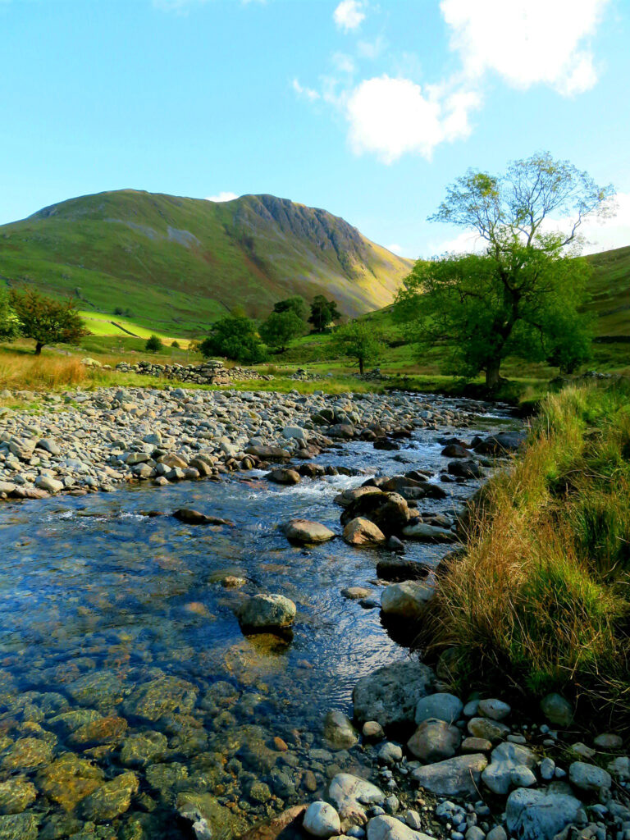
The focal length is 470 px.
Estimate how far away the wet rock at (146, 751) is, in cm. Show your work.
Opposite edges: (120, 749), (167, 749)
Physical span ~ 35.7 cm
Apparent span = 167 - 120 = 47 px
Distance = focal length * physical span / apparent span = 470 * 35.7 / 47 = 357.0 cm
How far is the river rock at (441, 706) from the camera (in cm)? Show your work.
Opposite edges: (415, 709), (463, 707)
Physical span ~ 38.7 cm
Apparent span = sqrt((463 - 415)**2 + (709 - 707)**2) = 48 px
Distance = focal length * physical span / apparent span = 470 * 38.7 / 48 = 378.9 cm
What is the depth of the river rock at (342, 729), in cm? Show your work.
Opposite edges: (340, 711), (340, 749)
Physical span ~ 30.7 cm
Apparent span = 749 - 711 = 38 px
Distance = focal length * physical span / apparent span = 470 * 30.7 / 38 = 379.7 cm
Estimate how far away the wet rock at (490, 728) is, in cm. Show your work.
Opposite edges: (467, 722), (508, 733)
Physical span ~ 31.9 cm
Apparent span = sqrt((508 - 467)**2 + (733 - 722)**2) = 42 px
Distance = focal length * physical span / apparent span = 470 * 31.9 / 42 = 357.0 cm
